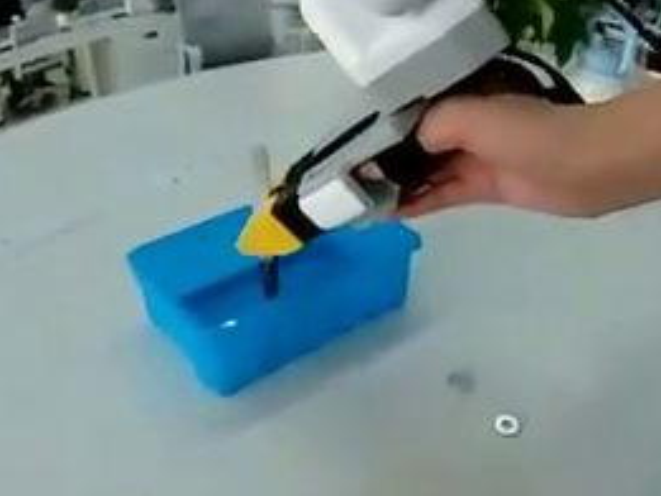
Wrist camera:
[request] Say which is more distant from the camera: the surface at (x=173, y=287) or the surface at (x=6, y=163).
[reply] The surface at (x=6, y=163).
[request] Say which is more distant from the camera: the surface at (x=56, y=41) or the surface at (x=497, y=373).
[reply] The surface at (x=56, y=41).
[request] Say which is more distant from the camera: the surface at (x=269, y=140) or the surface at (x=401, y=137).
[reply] The surface at (x=269, y=140).
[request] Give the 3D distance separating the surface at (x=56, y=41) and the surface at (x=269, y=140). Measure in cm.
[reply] 232.1 centimeters.
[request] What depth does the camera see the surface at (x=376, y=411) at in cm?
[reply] 29.9 centimeters.
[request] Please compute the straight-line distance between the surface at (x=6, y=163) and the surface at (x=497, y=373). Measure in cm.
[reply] 77.7 centimeters.
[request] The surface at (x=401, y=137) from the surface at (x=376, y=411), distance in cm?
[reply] 15.9 centimeters.
